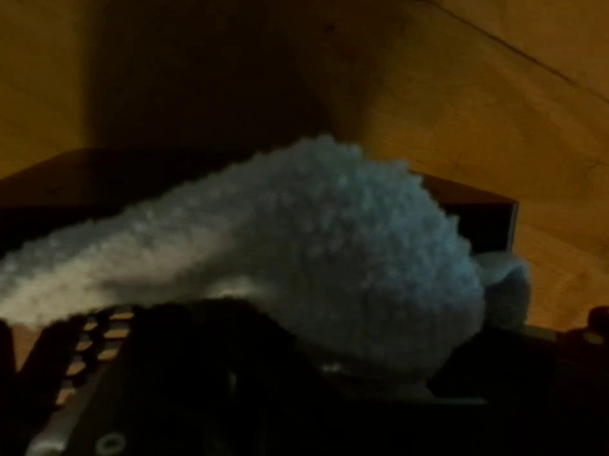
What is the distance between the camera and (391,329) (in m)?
0.107

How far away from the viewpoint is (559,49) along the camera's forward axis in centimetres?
25.0

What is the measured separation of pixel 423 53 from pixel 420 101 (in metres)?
0.023

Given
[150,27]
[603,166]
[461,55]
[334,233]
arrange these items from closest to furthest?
[334,233], [150,27], [461,55], [603,166]

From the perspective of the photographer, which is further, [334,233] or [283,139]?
[283,139]

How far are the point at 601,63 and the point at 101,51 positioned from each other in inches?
9.84

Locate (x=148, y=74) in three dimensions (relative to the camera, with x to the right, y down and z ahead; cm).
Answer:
(-7.5, -7.4, 22.3)

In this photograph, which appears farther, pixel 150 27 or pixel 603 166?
pixel 603 166

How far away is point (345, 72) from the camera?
0.237 metres

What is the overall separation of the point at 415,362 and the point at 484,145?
0.180m

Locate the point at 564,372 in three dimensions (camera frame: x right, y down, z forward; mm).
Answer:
(53, 30, 102)

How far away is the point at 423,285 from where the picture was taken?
0.108m

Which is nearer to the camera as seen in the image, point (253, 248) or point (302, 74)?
point (253, 248)

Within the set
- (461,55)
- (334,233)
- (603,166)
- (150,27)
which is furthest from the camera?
(603,166)

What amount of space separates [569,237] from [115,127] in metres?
0.253

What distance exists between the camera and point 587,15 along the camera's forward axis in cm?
24.7

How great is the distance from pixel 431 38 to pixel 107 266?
0.199 meters

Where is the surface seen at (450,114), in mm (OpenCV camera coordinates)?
(75, -59, 250)

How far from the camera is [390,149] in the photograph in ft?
0.824

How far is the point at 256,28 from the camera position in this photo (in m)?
0.225

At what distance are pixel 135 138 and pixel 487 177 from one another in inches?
7.31

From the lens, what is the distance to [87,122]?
0.224 metres

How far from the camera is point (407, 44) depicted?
238 millimetres
